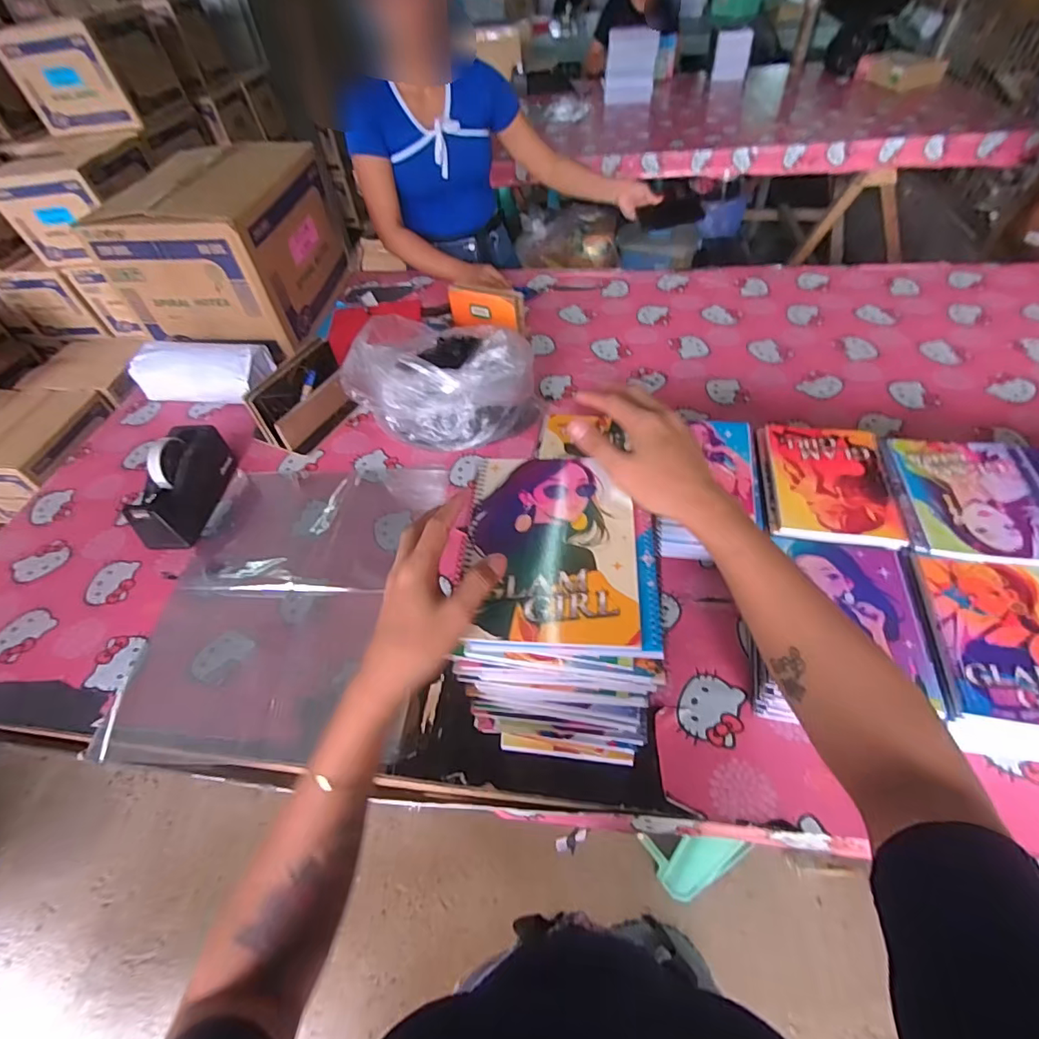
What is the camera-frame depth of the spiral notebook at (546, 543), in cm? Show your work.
Edge pixels: (558, 458), (558, 647)
True span across the line of sight ≈ 16.6 cm
Span in the image = 647 - 458 = 189 px
Focal length ≈ 510 px
Distance = focal length × true span / span in the image = 510 × 16.6 / 189 = 44.8 cm
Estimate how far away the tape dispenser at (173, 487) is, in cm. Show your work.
Edge pixels: (211, 425), (147, 547)
True span across the line of sight ≈ 22.5 cm
Span in the image = √((211 - 147)² + (547 - 425)²) = 138 px
Distance = focal length × true span / span in the image = 510 × 22.5 / 138 = 83.2 cm
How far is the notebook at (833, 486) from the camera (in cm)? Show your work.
Edge pixels: (768, 513), (901, 513)
True span across the line of sight ≈ 17.8 cm
Span in the image = 901 - 768 = 133 px
Distance = focal length × true span / span in the image = 510 × 17.8 / 133 = 68.3 cm
